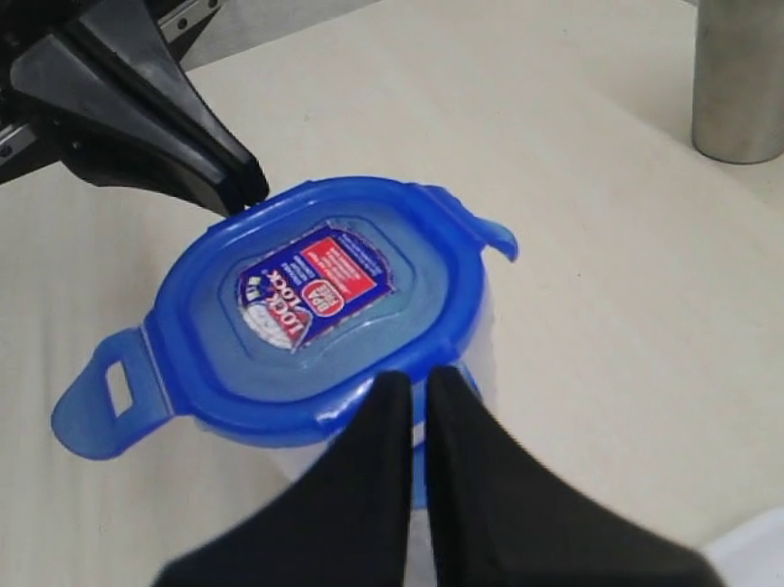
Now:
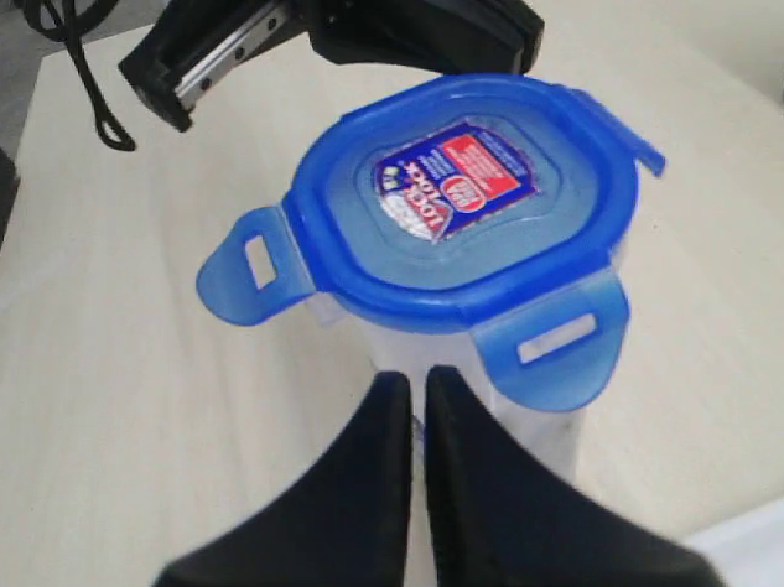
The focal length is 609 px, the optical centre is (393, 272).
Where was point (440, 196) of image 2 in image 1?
[300, 302]
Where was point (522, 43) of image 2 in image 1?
moved
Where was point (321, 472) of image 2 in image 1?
on the gripper
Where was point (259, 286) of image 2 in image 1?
[116, 415]
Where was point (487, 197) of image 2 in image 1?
[345, 299]
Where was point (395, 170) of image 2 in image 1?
[258, 279]
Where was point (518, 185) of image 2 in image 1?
[374, 284]
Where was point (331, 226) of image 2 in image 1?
[192, 343]
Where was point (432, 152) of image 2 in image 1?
[295, 259]
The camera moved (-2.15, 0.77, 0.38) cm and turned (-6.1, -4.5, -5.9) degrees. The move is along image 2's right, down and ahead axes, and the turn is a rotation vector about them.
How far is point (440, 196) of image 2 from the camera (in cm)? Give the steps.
In image 1: (300, 302)
Lens distortion: small
Corrected for the turn = (300, 302) rotated by (6.1, 4.5, 5.9) degrees = (349, 230)
Parallax in x = 349 - 440 = -91 px
Pixels from centre = 349 - 393 = -44 px
Depth = (focal length * move right - pixels from centre * move ahead) / parallax = (609 * (-2.15) - (-44) * 0.38) / (-91) = (-1309.35 - (-16.72)) / (-91) = -1292.63 / (-91) = 14.2 cm
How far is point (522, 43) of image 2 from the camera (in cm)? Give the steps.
In image 1: it moved, so can't triangulate
Estimated depth ≈ 18.6 cm
